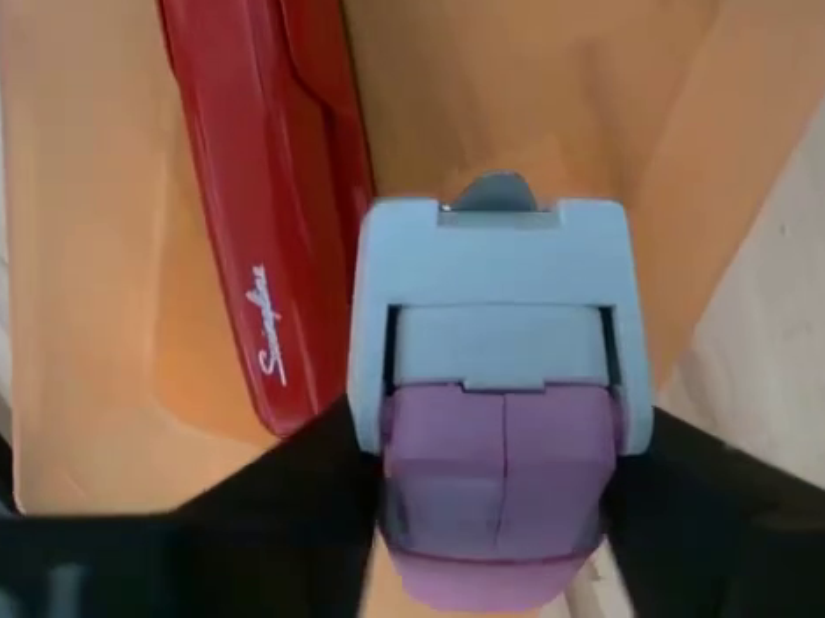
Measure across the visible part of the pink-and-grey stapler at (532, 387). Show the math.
Real span: about 4.1 cm
Edges: (354, 414), (649, 370)
Span in pixels = sqrt((649 - 354)^2 + (414 - 370)^2) = 298 px
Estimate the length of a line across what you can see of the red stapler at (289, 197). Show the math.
Real span: about 4.6 cm
Edges: (205, 215), (370, 181)
Span in pixels = sqrt((370 - 205)^2 + (215 - 181)^2) = 168 px
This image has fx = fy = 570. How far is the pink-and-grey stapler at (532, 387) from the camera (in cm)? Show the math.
Distance = focal length * real span / span in pixels = 570 * 4.1 / 298 = 7.8 cm
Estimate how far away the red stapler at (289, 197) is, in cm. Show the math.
Distance = focal length * real span / span in pixels = 570 * 4.6 / 168 = 15.6 cm
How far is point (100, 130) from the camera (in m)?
0.186
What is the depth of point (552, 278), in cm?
7.9
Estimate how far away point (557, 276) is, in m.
0.079
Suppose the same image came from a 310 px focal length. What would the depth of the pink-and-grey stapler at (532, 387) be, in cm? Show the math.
Distance = focal length * real span / span in pixels = 310 * 4.1 / 298 = 4.3 cm
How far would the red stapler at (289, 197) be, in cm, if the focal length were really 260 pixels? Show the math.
Distance = focal length * real span / span in pixels = 260 * 4.6 / 168 = 7.1 cm
